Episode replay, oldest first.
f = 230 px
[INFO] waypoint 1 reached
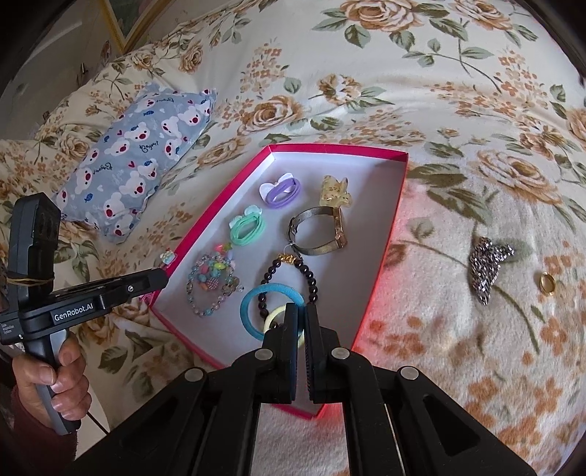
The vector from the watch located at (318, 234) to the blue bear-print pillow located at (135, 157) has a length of 54 centimeters.
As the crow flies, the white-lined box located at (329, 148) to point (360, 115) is 20 centimeters.
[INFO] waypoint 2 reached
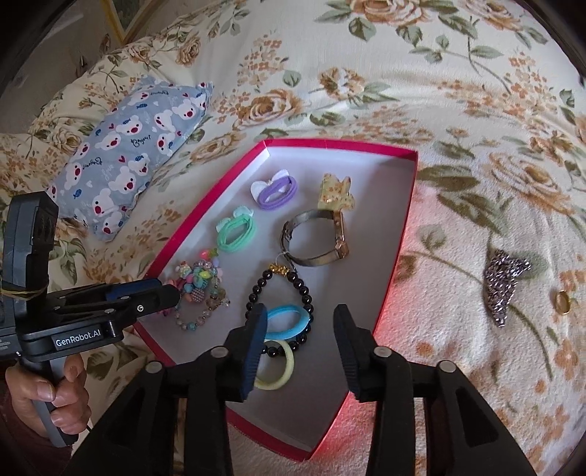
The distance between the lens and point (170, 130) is 50 centimeters.
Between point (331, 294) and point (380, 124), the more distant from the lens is point (380, 124).
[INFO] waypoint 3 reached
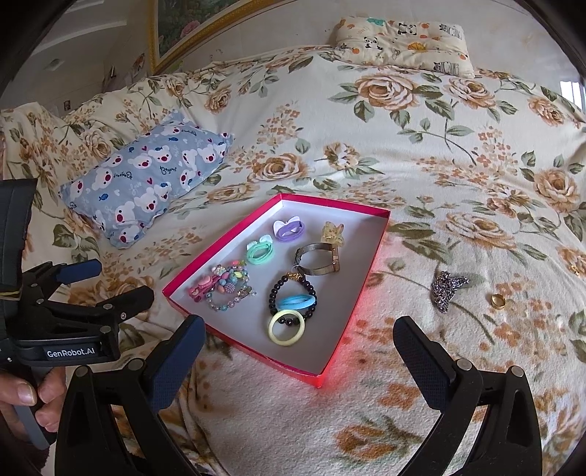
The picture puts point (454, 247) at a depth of 29 centimeters.
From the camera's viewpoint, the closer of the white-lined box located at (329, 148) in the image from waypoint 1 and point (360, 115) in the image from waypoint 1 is the white-lined box located at (329, 148) in the image from waypoint 1.
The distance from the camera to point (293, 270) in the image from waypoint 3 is 29 centimeters.
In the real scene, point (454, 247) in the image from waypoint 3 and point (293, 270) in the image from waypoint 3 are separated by 25 centimeters, point to point.
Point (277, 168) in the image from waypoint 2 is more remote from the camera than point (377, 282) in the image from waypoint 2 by 13 centimeters.
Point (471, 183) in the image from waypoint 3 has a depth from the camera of 43 centimeters.
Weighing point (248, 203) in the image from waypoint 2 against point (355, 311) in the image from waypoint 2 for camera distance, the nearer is point (355, 311) in the image from waypoint 2.
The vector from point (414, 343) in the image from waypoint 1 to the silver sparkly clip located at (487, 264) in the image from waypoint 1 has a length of 10 centimeters.
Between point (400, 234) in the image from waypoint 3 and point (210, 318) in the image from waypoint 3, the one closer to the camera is point (210, 318) in the image from waypoint 3.
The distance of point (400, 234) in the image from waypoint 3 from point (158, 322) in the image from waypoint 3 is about 40 centimeters.
